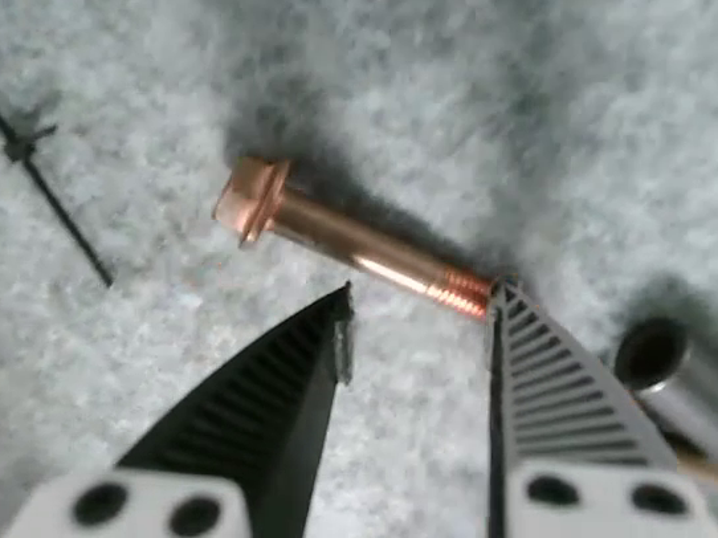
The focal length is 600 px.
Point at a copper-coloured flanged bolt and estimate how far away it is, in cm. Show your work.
Location: (345, 240)
Endpoints: (225, 186), (469, 269)
Apparent size = sqrt((469 - 225)**2 + (269 - 186)**2) = 258 px
Actual size ~ 5.1 cm
Depth = focal length * actual size / apparent size = 600 * 5.1 / 258 = 11.9 cm
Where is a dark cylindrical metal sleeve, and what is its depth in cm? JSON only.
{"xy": [694, 394], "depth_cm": 11.5}
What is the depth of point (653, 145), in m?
0.107
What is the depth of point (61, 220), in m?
0.126
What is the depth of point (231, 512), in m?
0.072
